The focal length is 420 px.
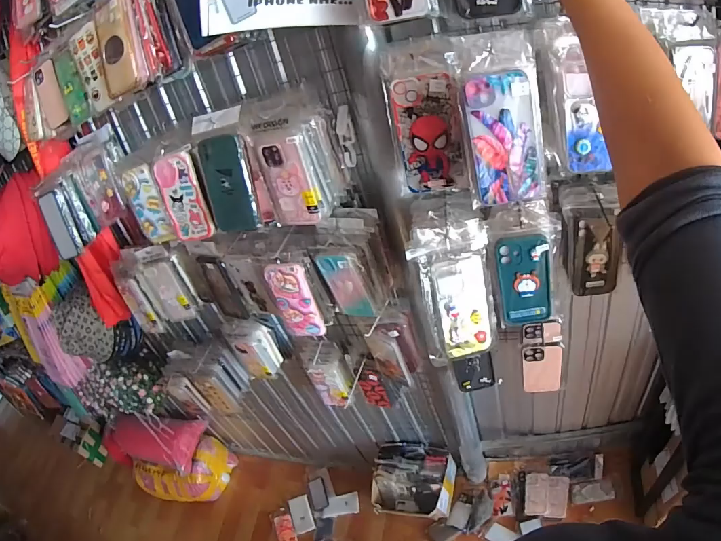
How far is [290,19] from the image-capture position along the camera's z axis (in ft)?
1.586

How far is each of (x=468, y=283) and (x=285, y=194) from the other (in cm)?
30.6

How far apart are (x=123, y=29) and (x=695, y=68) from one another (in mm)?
1139

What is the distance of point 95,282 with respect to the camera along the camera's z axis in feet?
3.096

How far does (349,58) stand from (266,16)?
14.7cm

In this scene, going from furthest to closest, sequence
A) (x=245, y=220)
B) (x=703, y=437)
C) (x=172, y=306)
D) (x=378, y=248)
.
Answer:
1. (x=172, y=306)
2. (x=378, y=248)
3. (x=245, y=220)
4. (x=703, y=437)

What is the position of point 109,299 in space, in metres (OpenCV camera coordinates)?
(-0.690, 0.084, 0.985)

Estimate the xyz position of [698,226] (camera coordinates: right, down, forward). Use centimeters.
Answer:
(18.3, -2.3, 17.1)

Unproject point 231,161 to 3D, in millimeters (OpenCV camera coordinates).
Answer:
(-209, -168, 625)

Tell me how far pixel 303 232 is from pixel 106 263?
57.4cm

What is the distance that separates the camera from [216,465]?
1644mm

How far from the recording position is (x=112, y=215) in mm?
833

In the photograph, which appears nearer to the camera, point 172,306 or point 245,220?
point 245,220

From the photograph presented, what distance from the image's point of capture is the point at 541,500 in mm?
1188

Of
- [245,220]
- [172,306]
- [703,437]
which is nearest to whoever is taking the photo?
[703,437]

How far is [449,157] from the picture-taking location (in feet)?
1.734

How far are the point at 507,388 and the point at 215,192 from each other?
903 millimetres

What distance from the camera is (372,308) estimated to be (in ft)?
2.499

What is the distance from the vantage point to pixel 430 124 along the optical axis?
50.6cm

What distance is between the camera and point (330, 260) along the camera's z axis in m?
0.722

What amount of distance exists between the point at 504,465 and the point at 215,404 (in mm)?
1053

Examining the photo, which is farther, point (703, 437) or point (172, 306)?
point (172, 306)
